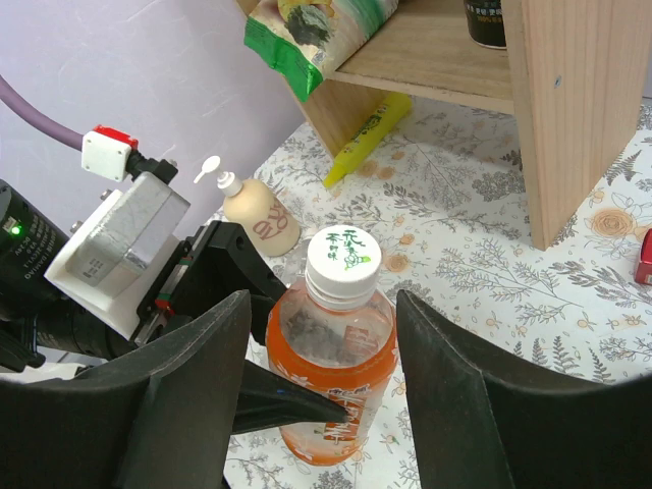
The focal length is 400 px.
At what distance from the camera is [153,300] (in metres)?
0.197

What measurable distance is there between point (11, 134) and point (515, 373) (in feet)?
2.463

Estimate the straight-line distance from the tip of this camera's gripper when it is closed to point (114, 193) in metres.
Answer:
0.097

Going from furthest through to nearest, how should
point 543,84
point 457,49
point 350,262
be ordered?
point 457,49
point 543,84
point 350,262

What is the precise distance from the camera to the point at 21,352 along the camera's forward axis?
251mm

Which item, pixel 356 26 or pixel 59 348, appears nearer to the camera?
pixel 59 348

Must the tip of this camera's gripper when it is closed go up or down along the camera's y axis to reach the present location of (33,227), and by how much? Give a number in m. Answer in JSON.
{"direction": "up", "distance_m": 0.030}

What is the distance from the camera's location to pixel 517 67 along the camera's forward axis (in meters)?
0.290

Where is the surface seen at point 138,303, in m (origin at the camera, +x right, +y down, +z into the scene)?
(-0.090, 0.026, 0.191)

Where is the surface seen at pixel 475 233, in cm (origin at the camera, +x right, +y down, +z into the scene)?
(19.3, -2.0, 51.7)

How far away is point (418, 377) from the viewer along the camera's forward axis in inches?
4.38

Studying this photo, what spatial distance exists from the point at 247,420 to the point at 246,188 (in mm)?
399

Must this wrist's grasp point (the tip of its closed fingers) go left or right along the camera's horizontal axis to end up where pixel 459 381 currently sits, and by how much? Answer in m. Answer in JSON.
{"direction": "right", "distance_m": 0.027}

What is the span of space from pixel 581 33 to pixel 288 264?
460 millimetres

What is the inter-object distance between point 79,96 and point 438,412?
2.391 ft

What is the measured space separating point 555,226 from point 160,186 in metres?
0.434

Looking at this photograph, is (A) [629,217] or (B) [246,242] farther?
(A) [629,217]

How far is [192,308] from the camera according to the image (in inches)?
8.22

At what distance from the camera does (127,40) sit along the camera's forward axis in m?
0.630

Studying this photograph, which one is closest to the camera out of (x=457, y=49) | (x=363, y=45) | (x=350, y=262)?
(x=350, y=262)

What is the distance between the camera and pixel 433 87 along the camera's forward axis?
37.5 cm

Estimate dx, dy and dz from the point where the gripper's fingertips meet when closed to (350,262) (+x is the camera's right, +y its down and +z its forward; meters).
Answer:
(0.011, -0.014, 0.005)

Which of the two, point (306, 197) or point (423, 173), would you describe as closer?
point (423, 173)

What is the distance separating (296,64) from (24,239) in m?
0.362

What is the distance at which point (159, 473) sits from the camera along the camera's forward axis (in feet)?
0.237

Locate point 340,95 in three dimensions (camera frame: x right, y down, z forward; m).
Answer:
(0.024, -0.255, 0.662)

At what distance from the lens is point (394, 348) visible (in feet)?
0.636
